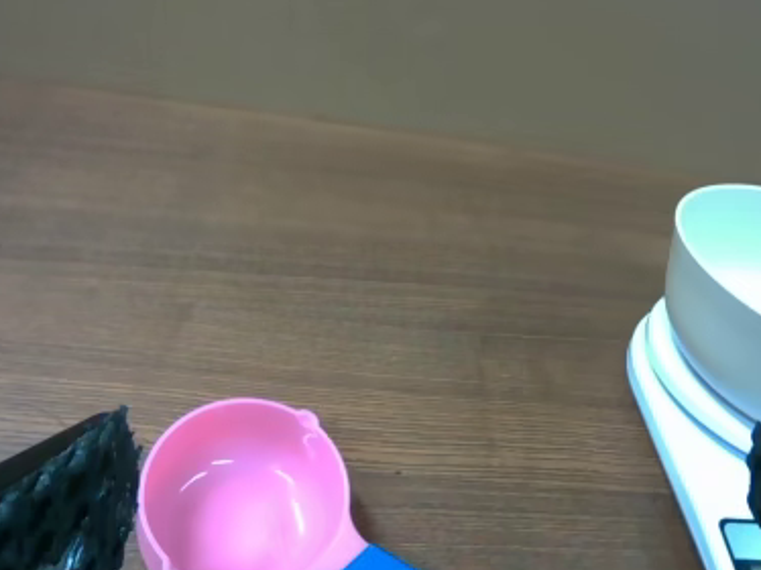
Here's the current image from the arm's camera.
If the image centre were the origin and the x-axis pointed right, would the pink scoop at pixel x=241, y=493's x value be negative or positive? negative
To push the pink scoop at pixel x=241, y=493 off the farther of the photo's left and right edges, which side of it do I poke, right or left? left
